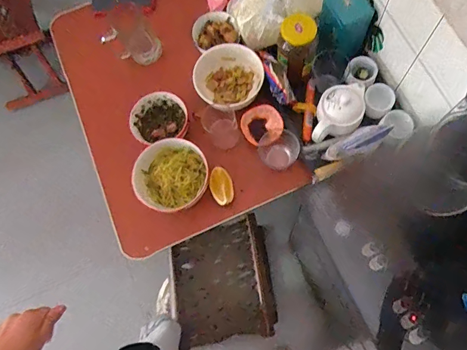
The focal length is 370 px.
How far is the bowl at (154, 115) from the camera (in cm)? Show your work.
Edge pixels: (129, 118), (187, 118)
Real span ≈ 13.3 cm
Span in pixels = 187 - 129 = 58 px
Depth = focal length · real span / span in pixels = 370 · 13.3 / 58 = 84.8 cm
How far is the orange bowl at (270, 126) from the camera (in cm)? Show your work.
Edge pixels: (240, 125), (283, 125)
Real span ≈ 9.8 cm
Span in pixels = 283 - 240 = 43 px
Depth = focal length · real span / span in pixels = 370 · 9.8 / 43 = 84.3 cm
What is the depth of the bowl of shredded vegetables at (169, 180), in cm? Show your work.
Edge pixels: (131, 175), (208, 175)
Real span ≈ 16.0 cm
Span in pixels = 208 - 131 = 77 px
Depth = focal length · real span / span in pixels = 370 · 16.0 / 77 = 76.9 cm
